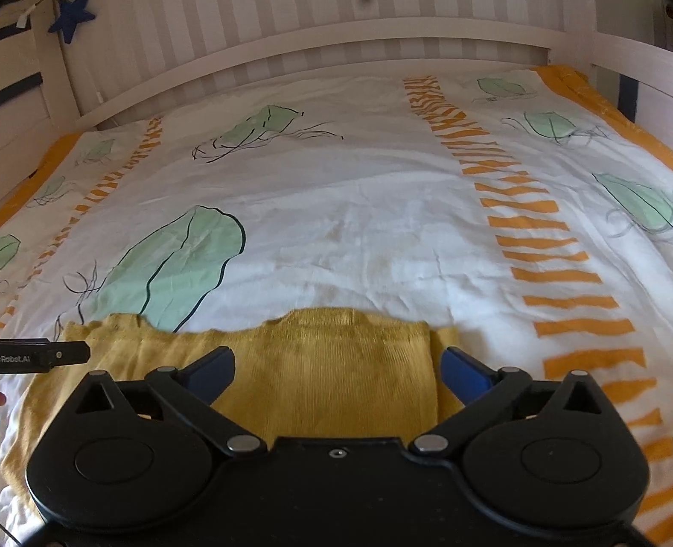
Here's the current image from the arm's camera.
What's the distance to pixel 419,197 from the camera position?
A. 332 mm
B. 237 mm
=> A
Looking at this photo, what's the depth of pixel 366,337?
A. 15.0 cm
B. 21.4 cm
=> B
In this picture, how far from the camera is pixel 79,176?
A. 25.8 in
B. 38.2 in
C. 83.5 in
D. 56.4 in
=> A
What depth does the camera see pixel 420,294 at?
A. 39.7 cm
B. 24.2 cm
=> B
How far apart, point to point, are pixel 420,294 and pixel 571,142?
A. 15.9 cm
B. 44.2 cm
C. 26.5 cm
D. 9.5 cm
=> B
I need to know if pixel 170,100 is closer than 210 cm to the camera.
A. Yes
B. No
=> A
